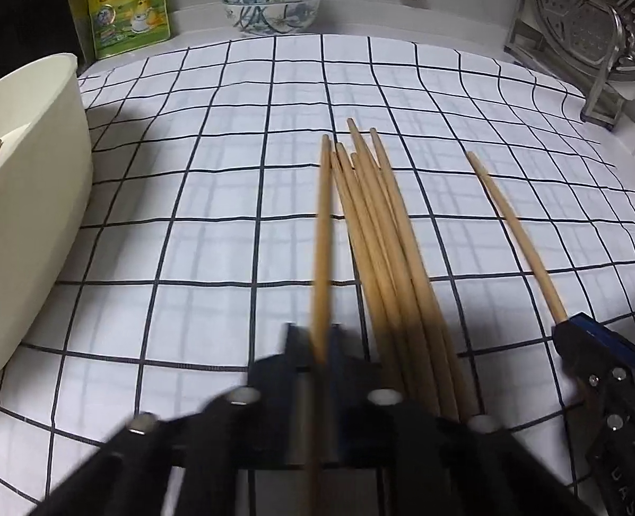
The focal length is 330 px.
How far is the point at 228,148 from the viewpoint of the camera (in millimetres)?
200

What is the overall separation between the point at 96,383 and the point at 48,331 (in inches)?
1.80

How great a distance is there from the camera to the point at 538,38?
1.195ft

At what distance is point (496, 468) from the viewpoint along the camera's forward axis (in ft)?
0.17

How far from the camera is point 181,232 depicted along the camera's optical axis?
0.522 ft

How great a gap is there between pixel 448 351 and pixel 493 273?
5.4 centimetres

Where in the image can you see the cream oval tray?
[22, 226]

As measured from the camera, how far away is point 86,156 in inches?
5.99

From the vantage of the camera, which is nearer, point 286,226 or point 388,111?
point 286,226

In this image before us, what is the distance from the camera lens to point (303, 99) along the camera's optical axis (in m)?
0.24

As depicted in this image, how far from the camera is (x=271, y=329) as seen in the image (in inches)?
5.23

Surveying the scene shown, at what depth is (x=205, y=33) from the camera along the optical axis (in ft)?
1.20

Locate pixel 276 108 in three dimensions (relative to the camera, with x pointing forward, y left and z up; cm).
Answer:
(23.0, 3.1, 11.5)

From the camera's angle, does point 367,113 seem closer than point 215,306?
No

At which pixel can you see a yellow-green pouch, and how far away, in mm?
[128, 3], 298 mm

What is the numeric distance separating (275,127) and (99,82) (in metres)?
0.24

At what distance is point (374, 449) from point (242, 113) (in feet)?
0.76

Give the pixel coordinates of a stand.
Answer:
[618, 32]

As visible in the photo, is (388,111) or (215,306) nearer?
(215,306)

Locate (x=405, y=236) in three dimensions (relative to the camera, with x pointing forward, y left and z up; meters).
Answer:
(0.160, -0.044, 0.011)
